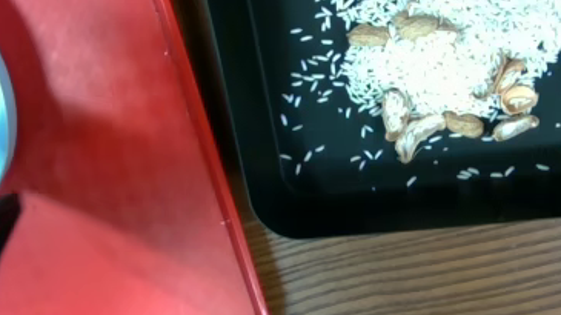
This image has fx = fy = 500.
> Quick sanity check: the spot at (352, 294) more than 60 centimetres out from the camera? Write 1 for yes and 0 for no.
0
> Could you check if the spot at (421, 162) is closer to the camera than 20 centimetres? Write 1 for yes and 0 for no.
0
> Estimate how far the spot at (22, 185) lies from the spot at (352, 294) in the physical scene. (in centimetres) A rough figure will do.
23 centimetres
